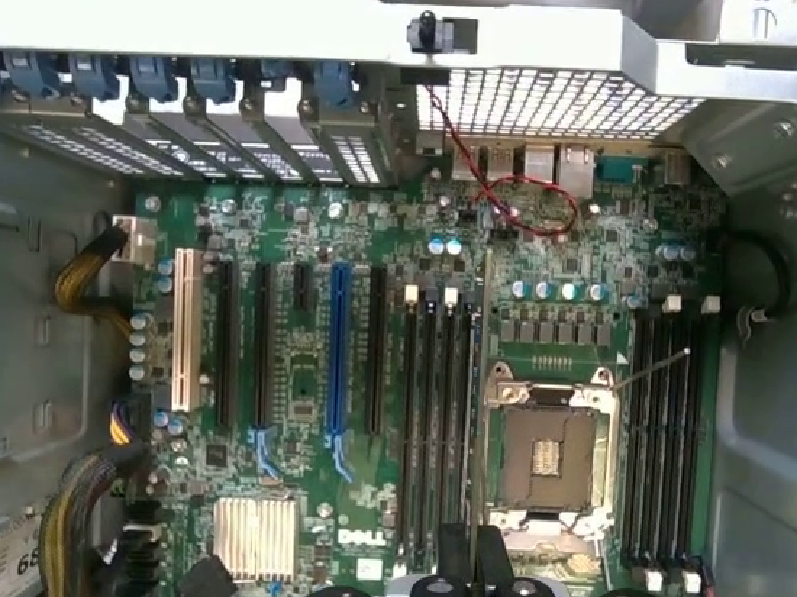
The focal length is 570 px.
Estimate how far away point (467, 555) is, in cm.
12.2
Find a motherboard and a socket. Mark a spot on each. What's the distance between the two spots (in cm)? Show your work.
Motherboard: pixel (309, 406), depth ~ 31.7 cm
Socket: pixel (547, 460), depth ~ 31.5 cm
Difference across the image ~ 13.5 cm
Depth difference = 31.7 - 31.5 = 0.2 cm
Total distance = sqrt(difference across the image**2 + depth difference**2) = sqrt(13.5**2 + 0.2**2) = 13.5 cm
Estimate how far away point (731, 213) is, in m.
0.306
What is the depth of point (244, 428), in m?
0.318
